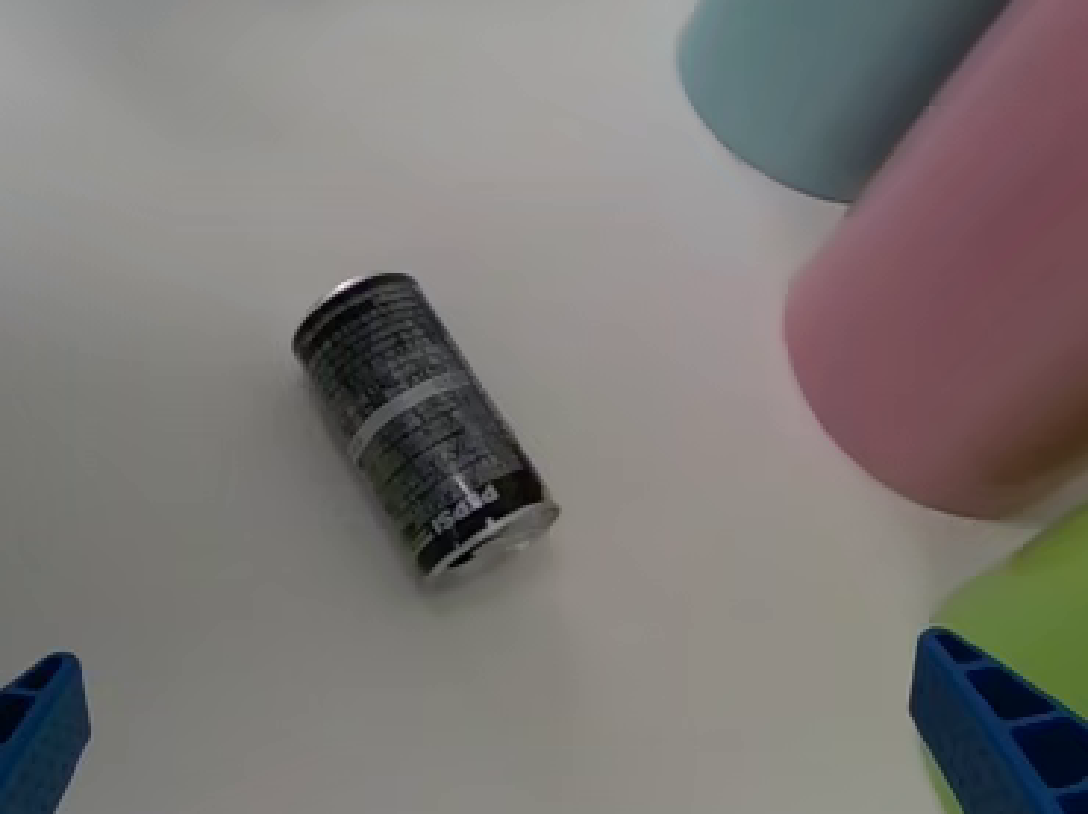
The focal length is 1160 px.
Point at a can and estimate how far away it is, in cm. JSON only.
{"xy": [419, 427], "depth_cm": 37.9}
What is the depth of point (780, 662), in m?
0.426
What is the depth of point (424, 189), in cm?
50.3
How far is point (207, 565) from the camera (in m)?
0.382
